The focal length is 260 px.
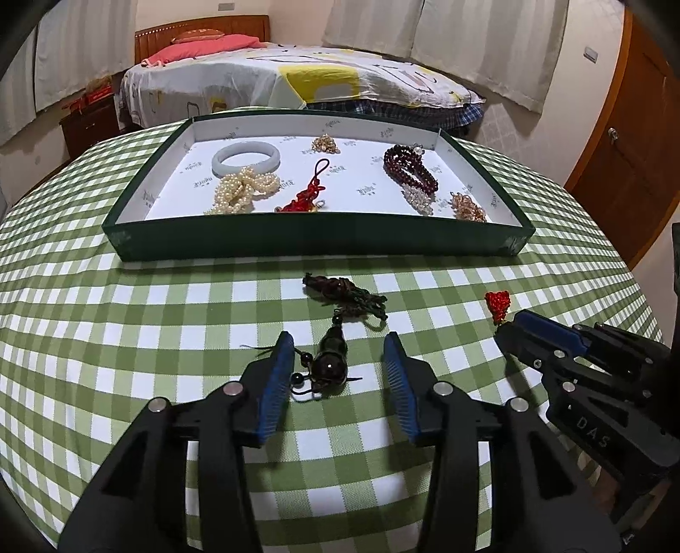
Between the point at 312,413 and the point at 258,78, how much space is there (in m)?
0.553

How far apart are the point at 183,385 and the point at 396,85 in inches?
32.51

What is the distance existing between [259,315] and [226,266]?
4.2 cm

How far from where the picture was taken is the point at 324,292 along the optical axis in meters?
0.147

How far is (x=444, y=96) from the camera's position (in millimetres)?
883

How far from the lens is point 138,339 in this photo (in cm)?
11.2

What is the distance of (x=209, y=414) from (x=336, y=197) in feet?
0.613

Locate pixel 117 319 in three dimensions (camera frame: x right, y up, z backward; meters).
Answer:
(-0.136, -0.027, -0.115)

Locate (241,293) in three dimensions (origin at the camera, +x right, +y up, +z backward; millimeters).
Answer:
(-57, -11, -143)

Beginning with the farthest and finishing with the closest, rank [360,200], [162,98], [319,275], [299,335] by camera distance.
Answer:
[162,98] > [360,200] > [319,275] > [299,335]

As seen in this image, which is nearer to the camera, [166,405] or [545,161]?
[166,405]

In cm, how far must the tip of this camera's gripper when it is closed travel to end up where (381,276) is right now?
5.6

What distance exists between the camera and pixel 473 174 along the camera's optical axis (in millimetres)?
254

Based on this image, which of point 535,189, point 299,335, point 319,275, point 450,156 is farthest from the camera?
point 535,189

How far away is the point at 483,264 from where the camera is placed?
189 millimetres

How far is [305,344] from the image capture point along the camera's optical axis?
130 millimetres

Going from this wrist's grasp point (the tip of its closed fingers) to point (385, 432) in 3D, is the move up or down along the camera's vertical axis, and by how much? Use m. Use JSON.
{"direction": "down", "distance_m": 0.039}

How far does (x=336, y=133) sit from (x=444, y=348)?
0.905ft

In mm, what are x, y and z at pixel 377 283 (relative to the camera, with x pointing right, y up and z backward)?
(23, -6, -161)

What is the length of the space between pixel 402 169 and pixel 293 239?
17.4cm

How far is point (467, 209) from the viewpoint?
0.217 metres

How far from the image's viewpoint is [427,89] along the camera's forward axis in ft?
2.677

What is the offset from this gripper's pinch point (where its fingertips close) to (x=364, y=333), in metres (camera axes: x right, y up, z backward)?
(0.013, 0.003, -0.008)

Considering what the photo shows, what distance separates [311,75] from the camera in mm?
408

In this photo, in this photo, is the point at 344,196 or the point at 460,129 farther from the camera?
the point at 460,129

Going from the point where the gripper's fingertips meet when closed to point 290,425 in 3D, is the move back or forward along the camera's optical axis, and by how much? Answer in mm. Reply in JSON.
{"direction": "back", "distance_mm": 28}
